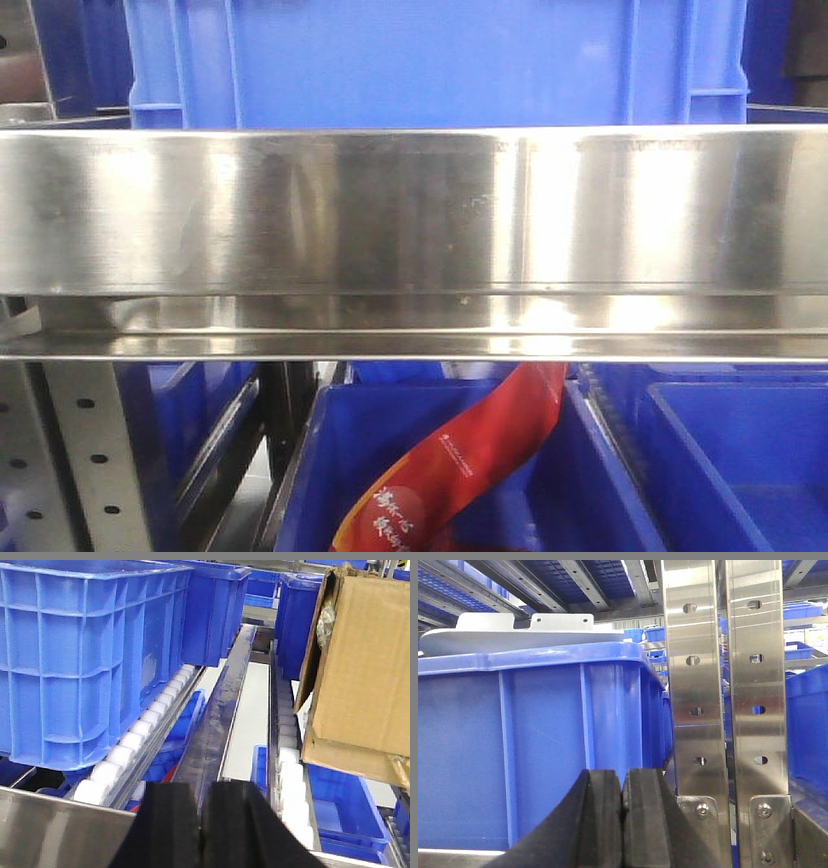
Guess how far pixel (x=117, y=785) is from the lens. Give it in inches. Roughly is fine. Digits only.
16
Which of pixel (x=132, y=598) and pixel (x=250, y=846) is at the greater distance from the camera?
pixel (x=132, y=598)
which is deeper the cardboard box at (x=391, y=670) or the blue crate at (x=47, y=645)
cardboard box
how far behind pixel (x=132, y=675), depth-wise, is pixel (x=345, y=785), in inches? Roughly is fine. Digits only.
31
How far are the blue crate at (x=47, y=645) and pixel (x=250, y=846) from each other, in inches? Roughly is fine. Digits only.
11
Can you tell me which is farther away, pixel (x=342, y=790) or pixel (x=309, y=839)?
pixel (x=342, y=790)
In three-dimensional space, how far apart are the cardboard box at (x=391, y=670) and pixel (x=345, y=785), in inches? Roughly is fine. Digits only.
36
